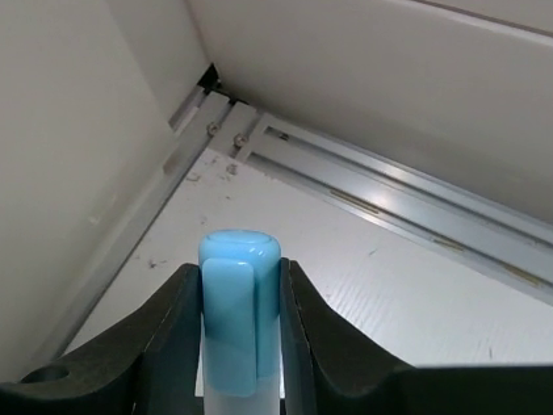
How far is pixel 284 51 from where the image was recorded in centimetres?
40.9

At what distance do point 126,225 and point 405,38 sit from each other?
0.26m

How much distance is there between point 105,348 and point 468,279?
334mm

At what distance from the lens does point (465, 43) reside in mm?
309

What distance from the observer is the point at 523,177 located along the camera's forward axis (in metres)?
0.39

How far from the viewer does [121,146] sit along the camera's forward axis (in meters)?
0.40

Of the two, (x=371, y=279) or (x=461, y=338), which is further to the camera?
(x=371, y=279)

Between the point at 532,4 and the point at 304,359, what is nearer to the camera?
the point at 304,359

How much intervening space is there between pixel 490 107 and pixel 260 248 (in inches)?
10.38

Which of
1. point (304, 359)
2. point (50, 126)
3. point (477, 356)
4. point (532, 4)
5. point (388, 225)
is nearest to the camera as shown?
point (304, 359)

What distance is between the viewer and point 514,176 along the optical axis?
1.274 feet

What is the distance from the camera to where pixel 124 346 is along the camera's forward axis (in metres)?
0.09

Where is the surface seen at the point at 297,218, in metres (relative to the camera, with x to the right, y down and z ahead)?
(0.016, 0.009, 0.412)

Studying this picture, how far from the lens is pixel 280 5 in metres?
0.36

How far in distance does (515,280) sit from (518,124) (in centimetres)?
11.5

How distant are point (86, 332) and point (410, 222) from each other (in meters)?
0.27

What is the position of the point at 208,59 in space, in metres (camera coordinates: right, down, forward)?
(-0.064, -0.138, 0.484)

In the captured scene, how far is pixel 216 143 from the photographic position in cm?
46.9

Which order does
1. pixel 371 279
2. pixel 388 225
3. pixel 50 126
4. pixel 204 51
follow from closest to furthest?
pixel 50 126 → pixel 371 279 → pixel 388 225 → pixel 204 51

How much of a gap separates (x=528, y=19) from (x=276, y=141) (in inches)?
9.35

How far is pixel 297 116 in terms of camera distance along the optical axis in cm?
47.5

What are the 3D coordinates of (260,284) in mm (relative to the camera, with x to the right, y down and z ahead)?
(-4, 20, 135)

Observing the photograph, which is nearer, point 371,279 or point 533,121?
point 533,121
